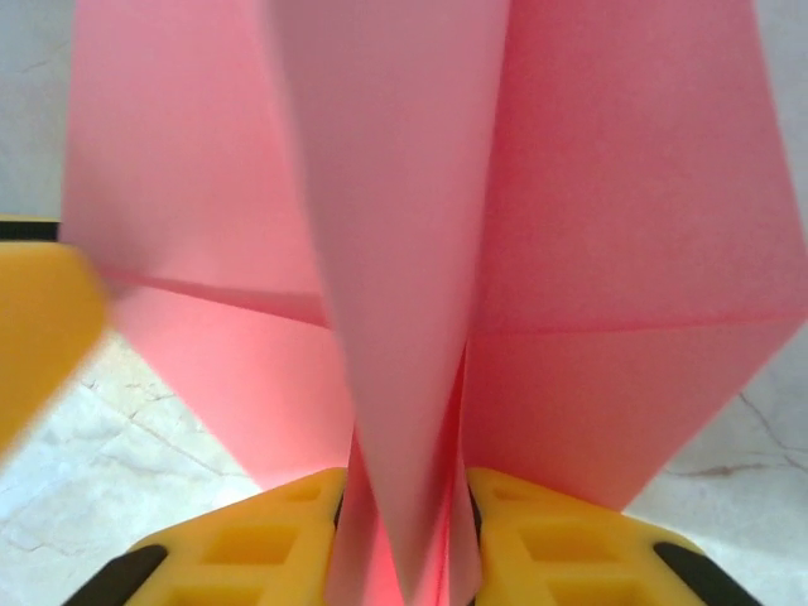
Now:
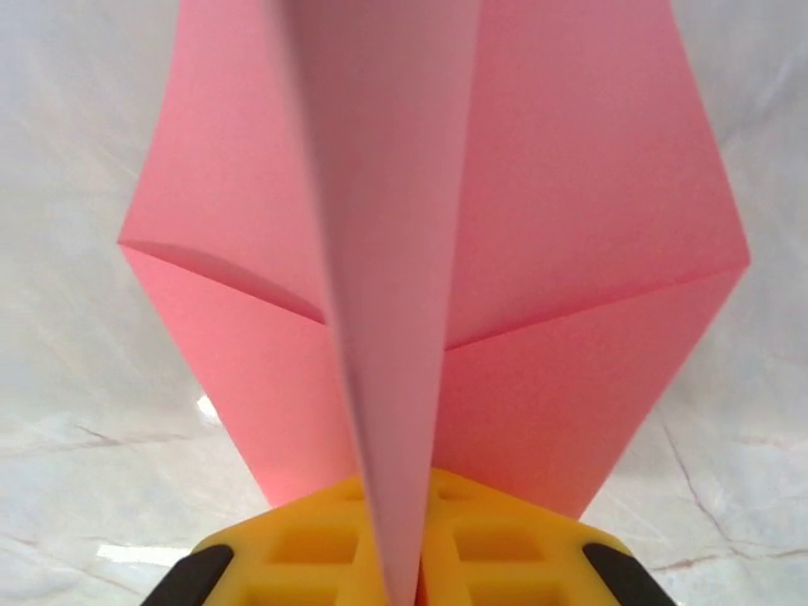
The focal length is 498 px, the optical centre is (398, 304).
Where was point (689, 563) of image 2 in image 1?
[727, 471]
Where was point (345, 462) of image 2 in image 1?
[329, 308]
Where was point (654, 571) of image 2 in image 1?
[681, 477]
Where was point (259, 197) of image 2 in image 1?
[246, 20]
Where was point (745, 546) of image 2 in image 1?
[806, 456]
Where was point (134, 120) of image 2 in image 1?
out of view
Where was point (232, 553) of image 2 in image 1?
on the gripper
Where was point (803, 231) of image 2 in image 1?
out of view
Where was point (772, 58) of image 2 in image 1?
out of view
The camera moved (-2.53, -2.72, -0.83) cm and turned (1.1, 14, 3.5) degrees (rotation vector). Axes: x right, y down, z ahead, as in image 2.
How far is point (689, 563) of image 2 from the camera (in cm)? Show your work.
Same point in image 1: (727, 471)
Lens distortion: small
Without the rotation = (727, 471) rotated by (-1.1, -14, -3.5) degrees = (584, 447)
Shift in y = 447 - 563 = -116 px
Pixels from centre = 447 - 304 = 143 px
Depth = (focal length * move down - pixels from centre * move ahead) / shift = (498 * (-2.72) - 143 * (-0.83)) / (-116) = (-1354.56 - (-118.69)) / (-116) = -1235.87 / (-116) = 10.7 cm
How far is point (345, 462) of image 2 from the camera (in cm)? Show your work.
Same point in image 1: (329, 308)
Lens distortion: small
Without the rotation = (329, 308) rotated by (-1.1, -14, -3.5) degrees = (199, 327)
Shift in x = 199 - 345 = -146 px
Pixels from centre = 199 - 398 = -199 px
Depth = (focal length * move right - pixels from centre * move ahead) / shift = (498 * (-2.53) - (-199) * (-0.83)) / (-146) = (-1259.94 - 165.17) / (-146) = -1425.11 / (-146) = 9.8 cm
